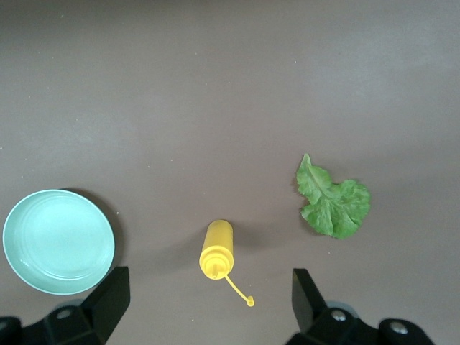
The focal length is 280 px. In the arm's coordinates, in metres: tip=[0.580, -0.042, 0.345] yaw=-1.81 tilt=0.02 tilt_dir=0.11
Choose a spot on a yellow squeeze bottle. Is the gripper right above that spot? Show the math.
Yellow squeeze bottle: pixel (216, 258)
Going straight down, the gripper lands at: (225, 187)
Gap right in the picture ≈ -0.010 m
Gap up in the picture ≈ -0.074 m
Picture right, in the arm's axes = (cos(yaw), sin(yaw)) = (cos(-1.81), sin(-1.81)) = (-0.237, -0.972)
Picture up, in the arm's axes = (-sin(yaw), cos(yaw)) = (0.972, -0.237)
Move = gap right × picture right + gap up × picture up = -0.010 × (-0.237, -0.972) + (-0.074) × (0.972, -0.237) = (-0.070, 0.027) m
Target = tip + move = (0.580, -0.042) + (-0.070, 0.027) = (0.510, -0.015) m
Distance to move = √((-0.070)² + 0.027²) = 0.075 m
Lined up (within 0.02 m)? 0.075 ≥ 0.02, so no
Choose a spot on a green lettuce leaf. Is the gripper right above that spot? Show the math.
Green lettuce leaf: pixel (338, 208)
Going straight down, the gripper lands at: (225, 187)
Gap right in the picture ≈ 0.207 m
Gap up in the picture ≈ -0.042 m
Picture right, in the arm's axes = (cos(yaw), sin(yaw)) = (cos(-1.81), sin(-1.81)) = (-0.237, -0.972)
Picture up, in the arm's axes = (-sin(yaw), cos(yaw)) = (0.972, -0.237)
Move = gap right × picture right + gap up × picture up = 0.207 × (-0.237, -0.972) + (-0.042) × (0.972, -0.237) = (-0.090, -0.191) m
Target = tip + move = (0.580, -0.042) + (-0.090, -0.191) = (0.490, -0.233) m
Distance to move = √((-0.090)² + (-0.191)²) = 0.211 m
Lined up (within 0.02 m)? 0.211 ≥ 0.02, so no
